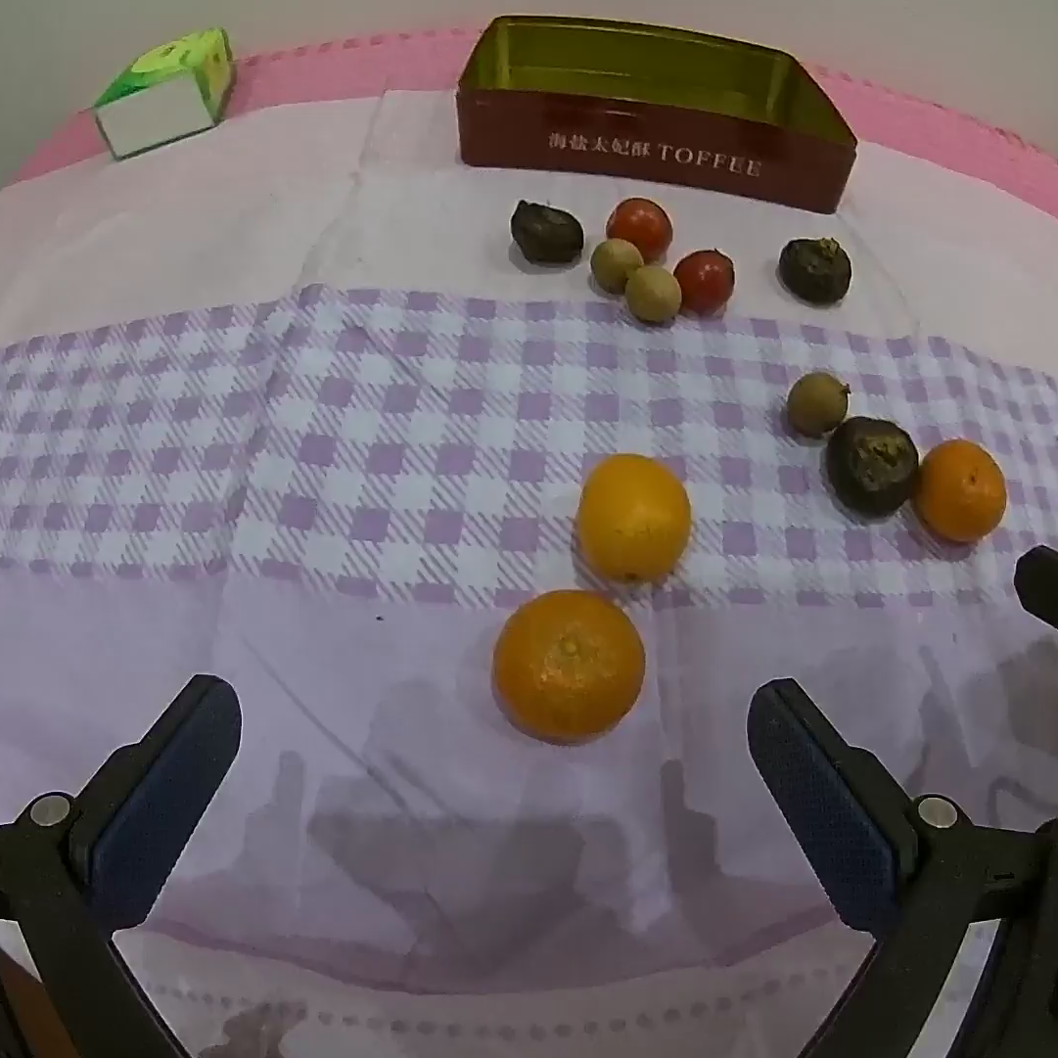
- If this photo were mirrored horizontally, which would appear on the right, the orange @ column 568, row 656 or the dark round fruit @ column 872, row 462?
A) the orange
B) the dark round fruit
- A)
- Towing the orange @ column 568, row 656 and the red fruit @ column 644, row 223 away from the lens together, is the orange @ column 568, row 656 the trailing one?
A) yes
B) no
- A)
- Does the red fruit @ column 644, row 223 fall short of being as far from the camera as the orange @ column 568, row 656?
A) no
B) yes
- A)
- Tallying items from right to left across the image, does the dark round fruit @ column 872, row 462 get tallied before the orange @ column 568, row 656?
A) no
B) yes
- B)
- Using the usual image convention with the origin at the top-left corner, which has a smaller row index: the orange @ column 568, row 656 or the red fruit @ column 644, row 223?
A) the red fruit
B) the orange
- A)
